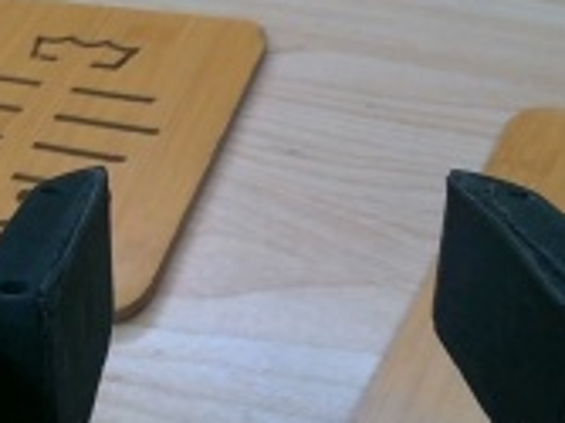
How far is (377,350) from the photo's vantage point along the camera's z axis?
20.1 cm

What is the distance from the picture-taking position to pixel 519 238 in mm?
88

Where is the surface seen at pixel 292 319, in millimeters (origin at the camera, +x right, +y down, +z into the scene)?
(2, 30, 208)

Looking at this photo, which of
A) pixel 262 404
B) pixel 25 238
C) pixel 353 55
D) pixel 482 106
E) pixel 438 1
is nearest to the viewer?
pixel 25 238

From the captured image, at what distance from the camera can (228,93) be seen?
26.2 centimetres

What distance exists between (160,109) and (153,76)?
0.75 inches

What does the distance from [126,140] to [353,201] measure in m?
0.079

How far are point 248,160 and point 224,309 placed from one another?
2.34 inches

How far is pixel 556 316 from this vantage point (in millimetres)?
78

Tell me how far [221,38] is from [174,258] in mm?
100

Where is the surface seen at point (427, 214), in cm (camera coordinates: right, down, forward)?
(4.4, 0.1, 23.1)

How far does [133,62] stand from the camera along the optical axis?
0.275 meters

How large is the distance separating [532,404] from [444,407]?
0.357 ft

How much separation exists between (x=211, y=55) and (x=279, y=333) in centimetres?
11.8

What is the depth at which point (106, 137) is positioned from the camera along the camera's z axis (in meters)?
0.250

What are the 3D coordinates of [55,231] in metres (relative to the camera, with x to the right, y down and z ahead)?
(-0.027, 0.002, 0.084)

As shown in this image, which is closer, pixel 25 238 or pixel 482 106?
pixel 25 238

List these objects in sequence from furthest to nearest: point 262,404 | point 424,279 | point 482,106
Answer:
point 482,106 > point 424,279 > point 262,404

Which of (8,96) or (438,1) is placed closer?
(8,96)

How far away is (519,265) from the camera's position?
8.5 centimetres

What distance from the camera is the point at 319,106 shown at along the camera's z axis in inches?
10.42

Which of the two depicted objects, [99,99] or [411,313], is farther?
[99,99]

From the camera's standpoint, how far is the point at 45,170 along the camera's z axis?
9.46 inches
